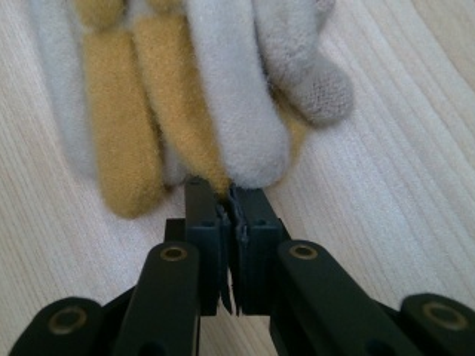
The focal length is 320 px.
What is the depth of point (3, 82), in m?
0.132
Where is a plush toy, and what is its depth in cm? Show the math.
Pixel: (165, 107)
Edge pixels: (56, 115), (316, 54)
Span in the image = √((316 − 56)² + (115 − 54)²) = 267 px
True span ≈ 10.1 cm
Distance from the camera = focal length × true span ÷ span in the image = 320 × 10.1 ÷ 267 = 12.1 cm
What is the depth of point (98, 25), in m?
0.124
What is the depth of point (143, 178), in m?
0.118
